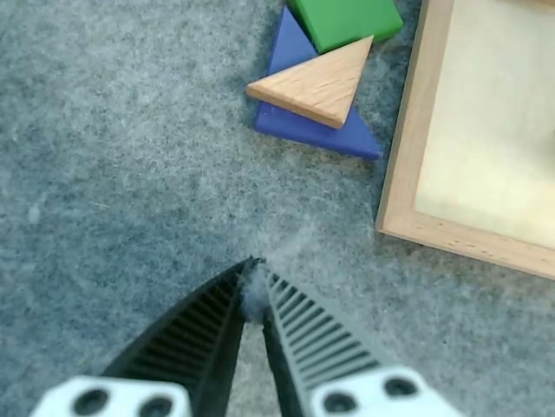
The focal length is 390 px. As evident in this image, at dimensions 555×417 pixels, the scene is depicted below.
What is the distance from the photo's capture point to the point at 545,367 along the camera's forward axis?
0.143m

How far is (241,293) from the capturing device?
115 millimetres

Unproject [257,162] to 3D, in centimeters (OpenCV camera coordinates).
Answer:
(-0.7, -1.7, 14.4)

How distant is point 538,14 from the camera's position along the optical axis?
16.1 centimetres

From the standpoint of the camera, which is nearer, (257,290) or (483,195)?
(257,290)

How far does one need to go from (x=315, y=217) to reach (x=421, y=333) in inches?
2.20

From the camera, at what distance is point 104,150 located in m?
0.140

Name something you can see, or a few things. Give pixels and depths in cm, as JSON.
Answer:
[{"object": "grey carpet", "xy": [114, 174], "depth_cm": 13.9}, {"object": "green square", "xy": [342, 17], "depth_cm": 14.5}, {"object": "wood-coloured triangle", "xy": [316, 82], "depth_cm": 13.2}, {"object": "blue triangle", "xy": [295, 130], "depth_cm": 13.7}]

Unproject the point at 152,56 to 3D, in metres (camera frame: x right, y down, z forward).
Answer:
(-0.046, -0.057, 0.146)

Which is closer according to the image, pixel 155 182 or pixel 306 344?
pixel 306 344

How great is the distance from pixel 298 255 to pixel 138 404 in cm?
8.0

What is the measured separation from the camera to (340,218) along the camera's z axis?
0.472 feet

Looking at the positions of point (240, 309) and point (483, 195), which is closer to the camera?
point (240, 309)

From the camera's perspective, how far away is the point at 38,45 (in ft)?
0.469

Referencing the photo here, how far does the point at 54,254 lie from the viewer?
0.133 metres

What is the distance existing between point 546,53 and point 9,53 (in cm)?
20.8

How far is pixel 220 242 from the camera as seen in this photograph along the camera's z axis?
139 millimetres

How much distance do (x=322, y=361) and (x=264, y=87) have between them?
87mm
